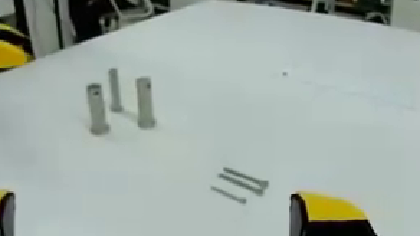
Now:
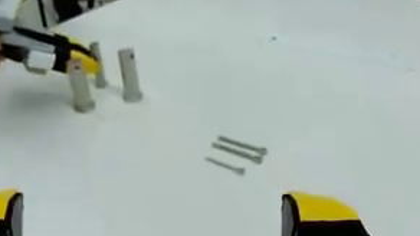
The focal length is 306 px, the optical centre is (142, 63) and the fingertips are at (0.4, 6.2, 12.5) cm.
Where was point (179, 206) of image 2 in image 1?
[184, 230]
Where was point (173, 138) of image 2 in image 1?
[182, 166]
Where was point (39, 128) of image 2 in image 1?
[56, 147]
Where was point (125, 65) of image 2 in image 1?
[142, 93]
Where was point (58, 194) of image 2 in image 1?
[65, 213]
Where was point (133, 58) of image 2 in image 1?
[149, 87]
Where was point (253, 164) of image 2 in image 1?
[255, 196]
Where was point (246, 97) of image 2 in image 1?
[254, 130]
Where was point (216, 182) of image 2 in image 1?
[220, 212]
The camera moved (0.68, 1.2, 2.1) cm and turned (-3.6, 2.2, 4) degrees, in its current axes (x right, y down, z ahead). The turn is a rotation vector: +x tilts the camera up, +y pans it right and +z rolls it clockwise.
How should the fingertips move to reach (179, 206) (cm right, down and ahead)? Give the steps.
Match in image 1: (184, 230)
Lens distortion: too large to triangulate
Depth by eye ≈ 22.1 cm
Right of the camera ≈ 2.9 cm
Down from the camera ≈ 11.3 cm
Offset = (right, down, depth) - fingertips = (2.9, 11.3, 22.1) - (0.4, 6.2, 12.5) = (2.5, 5.1, 9.6) cm
Is that point where the fingertips would close? no
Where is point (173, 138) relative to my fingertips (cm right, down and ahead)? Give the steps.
Match in image 1: (182, 166)
Lens distortion: small
With the camera's turn undone = (182, 166) rotated by (3.6, -2.2, -4) degrees = (176, 142)
Disparity in y = 142 - 138 = 4 px, too small to triangulate
Depth by eye ≈ 30.0 cm
Right of the camera ≈ 3.1 cm
Down from the camera ≈ 7.6 cm
Offset = (right, down, depth) - fingertips = (3.1, 7.6, 30.0) - (0.4, 6.2, 12.5) = (2.7, 1.4, 17.5) cm
Is that point where the fingertips would close? no
